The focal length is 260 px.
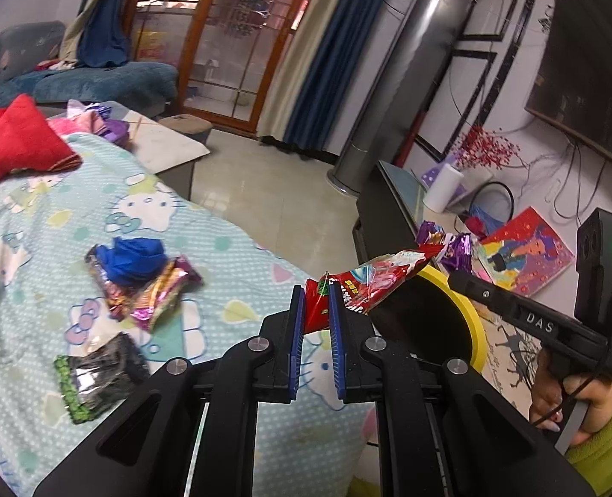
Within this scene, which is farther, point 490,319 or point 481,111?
point 481,111

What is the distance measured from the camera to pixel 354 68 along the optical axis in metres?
1.548

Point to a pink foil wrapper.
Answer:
(159,297)

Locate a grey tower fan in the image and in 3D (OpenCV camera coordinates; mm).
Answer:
(399, 83), at (580, -1019, 1327)

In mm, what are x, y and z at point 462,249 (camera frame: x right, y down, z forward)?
(131, 3, 192)

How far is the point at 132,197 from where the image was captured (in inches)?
10.65

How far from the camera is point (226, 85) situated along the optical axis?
1.886m

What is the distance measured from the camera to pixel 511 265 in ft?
2.203

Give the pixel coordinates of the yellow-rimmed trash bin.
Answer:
(468, 302)

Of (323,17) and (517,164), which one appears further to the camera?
(323,17)

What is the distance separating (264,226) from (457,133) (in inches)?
46.73

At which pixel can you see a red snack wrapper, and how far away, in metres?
(369, 278), 0.142 metres

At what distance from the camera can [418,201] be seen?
979 mm

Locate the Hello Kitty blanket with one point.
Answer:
(23,259)

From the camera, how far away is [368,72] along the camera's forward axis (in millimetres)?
1617

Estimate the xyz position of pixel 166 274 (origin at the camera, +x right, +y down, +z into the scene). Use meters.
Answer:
(-0.115, 0.023, 0.195)

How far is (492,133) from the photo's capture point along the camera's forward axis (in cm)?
93.3

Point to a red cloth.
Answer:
(10, 139)

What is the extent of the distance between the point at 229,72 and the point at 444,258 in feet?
7.630

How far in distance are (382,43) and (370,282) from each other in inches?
82.28

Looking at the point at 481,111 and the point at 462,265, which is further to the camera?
the point at 481,111

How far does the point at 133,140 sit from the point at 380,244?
0.968 m

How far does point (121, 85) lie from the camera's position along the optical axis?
1.013m
